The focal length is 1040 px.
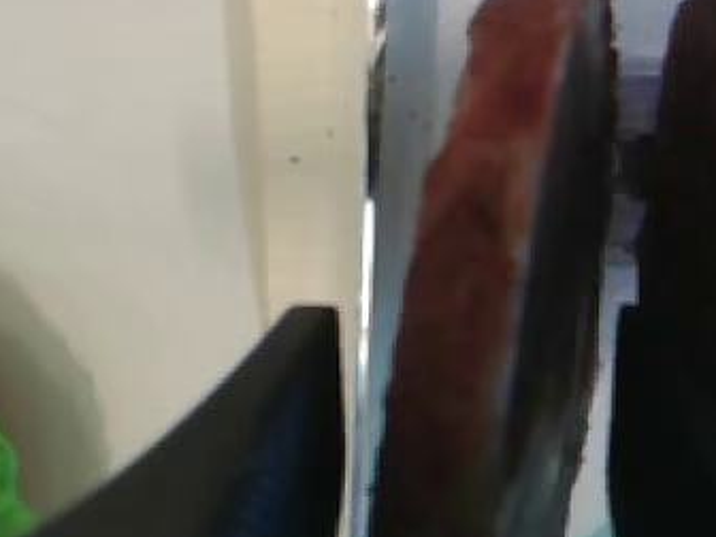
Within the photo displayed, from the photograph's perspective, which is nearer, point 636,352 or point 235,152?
point 636,352

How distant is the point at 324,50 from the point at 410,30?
0.015 meters

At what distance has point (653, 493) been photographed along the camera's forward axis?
101 mm

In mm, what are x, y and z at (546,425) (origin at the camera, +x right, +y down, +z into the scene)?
(21, 18, 118)

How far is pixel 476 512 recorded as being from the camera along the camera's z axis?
0.100m

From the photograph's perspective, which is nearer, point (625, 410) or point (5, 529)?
point (625, 410)

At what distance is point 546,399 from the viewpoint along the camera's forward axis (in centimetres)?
11.6

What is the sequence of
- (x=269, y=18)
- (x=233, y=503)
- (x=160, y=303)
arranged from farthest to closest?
1. (x=160, y=303)
2. (x=269, y=18)
3. (x=233, y=503)

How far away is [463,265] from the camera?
0.100 metres

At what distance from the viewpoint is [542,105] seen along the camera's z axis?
4.03 inches

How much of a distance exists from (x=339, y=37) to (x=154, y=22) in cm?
3.2

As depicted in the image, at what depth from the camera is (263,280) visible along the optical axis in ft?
0.648

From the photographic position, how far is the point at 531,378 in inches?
4.21

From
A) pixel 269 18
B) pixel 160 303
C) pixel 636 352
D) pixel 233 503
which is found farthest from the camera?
pixel 160 303

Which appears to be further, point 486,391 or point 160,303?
point 160,303

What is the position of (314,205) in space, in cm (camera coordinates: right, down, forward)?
(-0.8, -1.1, 19.1)

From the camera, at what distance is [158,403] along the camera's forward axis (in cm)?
21.0

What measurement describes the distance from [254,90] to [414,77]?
0.028 m

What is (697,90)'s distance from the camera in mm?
131

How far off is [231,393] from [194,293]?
0.103 metres

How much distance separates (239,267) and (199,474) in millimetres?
113

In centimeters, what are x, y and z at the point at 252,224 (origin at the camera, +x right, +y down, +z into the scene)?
(-1.9, -0.8, 19.3)

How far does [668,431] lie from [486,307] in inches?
0.78
